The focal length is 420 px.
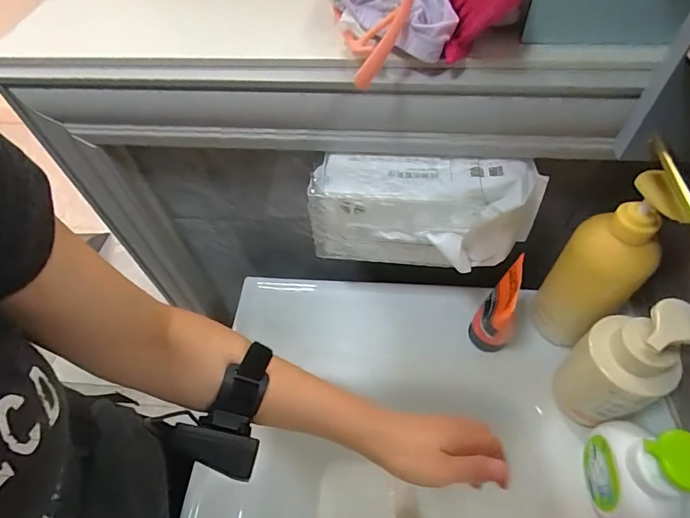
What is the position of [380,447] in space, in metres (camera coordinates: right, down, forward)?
(0.029, 0.155, 0.354)

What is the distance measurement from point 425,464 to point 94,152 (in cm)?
46.3

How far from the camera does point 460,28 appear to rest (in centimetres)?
34.0

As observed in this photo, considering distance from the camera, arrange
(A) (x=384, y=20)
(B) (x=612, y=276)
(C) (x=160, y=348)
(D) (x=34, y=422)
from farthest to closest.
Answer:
(B) (x=612, y=276), (A) (x=384, y=20), (C) (x=160, y=348), (D) (x=34, y=422)

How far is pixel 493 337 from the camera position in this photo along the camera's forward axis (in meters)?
0.50

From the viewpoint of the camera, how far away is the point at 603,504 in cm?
40.1

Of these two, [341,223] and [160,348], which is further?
[341,223]

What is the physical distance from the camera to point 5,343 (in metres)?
0.21

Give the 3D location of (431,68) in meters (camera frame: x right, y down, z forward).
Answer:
(0.078, -0.172, 0.374)

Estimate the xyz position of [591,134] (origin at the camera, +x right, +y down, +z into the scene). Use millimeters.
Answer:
(223, -113, 379)

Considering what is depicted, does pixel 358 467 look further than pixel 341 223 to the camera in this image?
Yes

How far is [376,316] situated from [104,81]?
1.369 ft

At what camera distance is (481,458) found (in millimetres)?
364

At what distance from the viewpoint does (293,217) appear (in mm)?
588

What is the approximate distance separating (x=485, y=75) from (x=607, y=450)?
36.4 cm

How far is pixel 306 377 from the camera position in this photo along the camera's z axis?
0.38 m

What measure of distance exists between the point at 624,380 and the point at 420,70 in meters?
0.33

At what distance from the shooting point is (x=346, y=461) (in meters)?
0.58

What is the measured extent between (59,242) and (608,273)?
1.454 ft

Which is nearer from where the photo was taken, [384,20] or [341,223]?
[384,20]

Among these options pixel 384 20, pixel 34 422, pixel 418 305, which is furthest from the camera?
pixel 418 305

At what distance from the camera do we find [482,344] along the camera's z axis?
519mm

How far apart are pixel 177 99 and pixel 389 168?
21.9 centimetres
